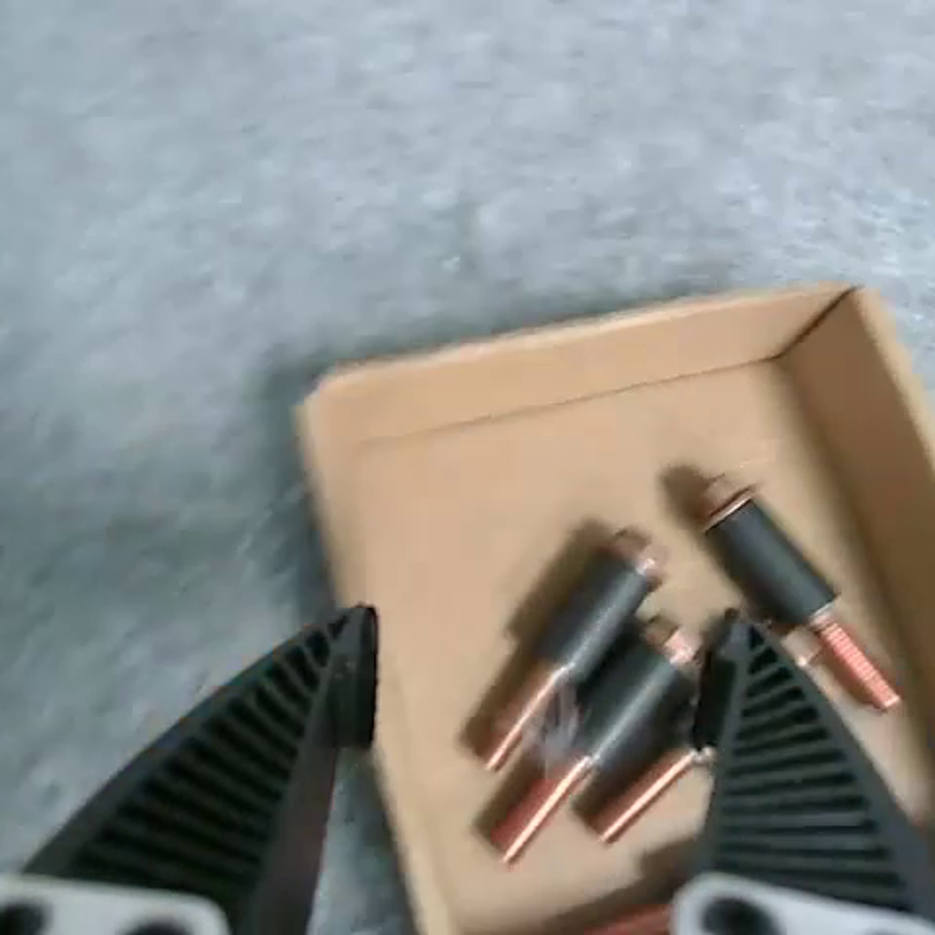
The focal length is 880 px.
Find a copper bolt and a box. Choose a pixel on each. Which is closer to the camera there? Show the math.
Copper bolt: pixel (556, 787), depth ~ 21.1 cm
Box: pixel (470, 466), depth ~ 24.7 cm
Comparison: 21.1 < 24.7
Closer: copper bolt
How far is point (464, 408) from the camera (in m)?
0.24
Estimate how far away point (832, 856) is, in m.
0.08
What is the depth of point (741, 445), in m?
0.25
